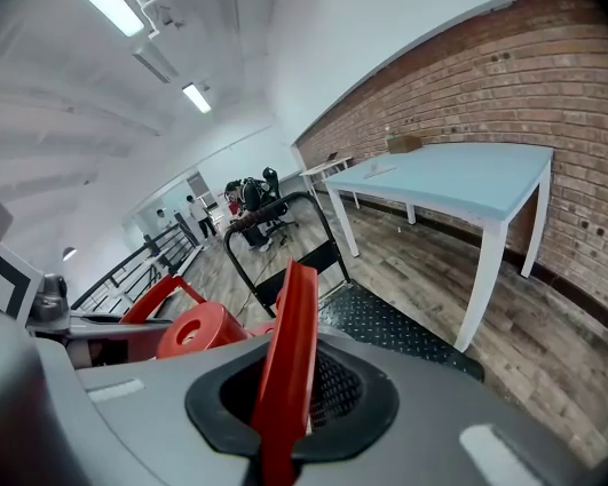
Give the pixel coordinates of the light-blue table.
(x=443, y=175)
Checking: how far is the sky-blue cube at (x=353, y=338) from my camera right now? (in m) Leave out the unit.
sky-blue cube not found
